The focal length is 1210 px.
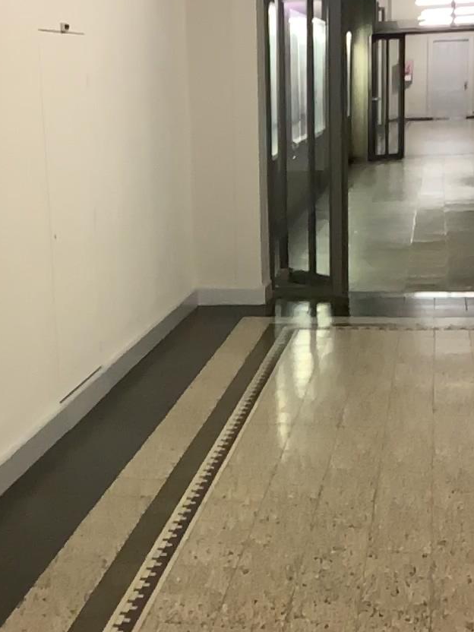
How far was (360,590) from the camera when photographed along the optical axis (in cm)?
362

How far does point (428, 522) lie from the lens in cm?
415

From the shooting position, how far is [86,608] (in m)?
3.53

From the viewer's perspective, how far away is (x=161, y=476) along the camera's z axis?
4.64 m

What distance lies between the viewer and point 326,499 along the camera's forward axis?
437cm
